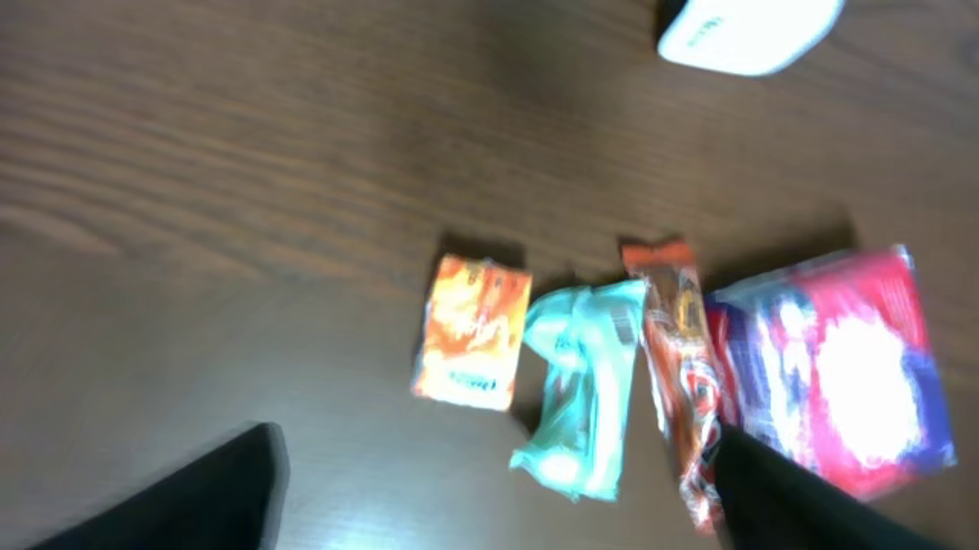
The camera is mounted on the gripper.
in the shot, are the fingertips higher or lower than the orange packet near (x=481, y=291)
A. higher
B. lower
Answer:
B
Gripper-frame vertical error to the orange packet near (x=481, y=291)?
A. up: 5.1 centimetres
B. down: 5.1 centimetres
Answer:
B
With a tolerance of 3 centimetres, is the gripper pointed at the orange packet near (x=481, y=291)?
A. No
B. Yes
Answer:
A
